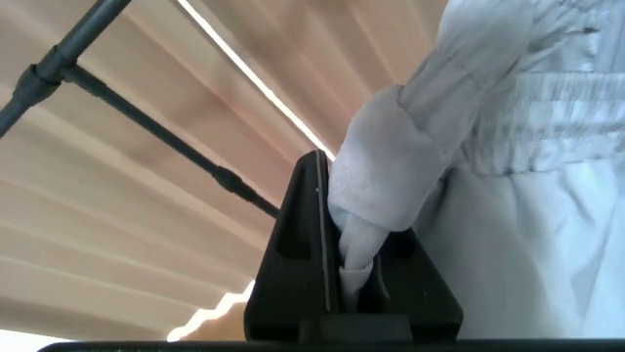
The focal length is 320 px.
what depth is the surface at column 152, row 170 at
A rough figure will do. Tell me briefly.
=> 33 inches from the camera.
Now determine: the surface at column 144, row 333 or the surface at column 41, row 305, which is farther from the camera? Tell me briefly.
=> Farther: the surface at column 144, row 333
camera to the surface at column 170, row 232 distance pls
A rough figure will do. Tell me briefly.
=> It's about 40 inches away.
I'd like to know how much farther the surface at column 127, row 327 is than the surface at column 76, row 294 from where the camera is. A rough figure will do. Tell me briefly.
=> Something like 10 inches.
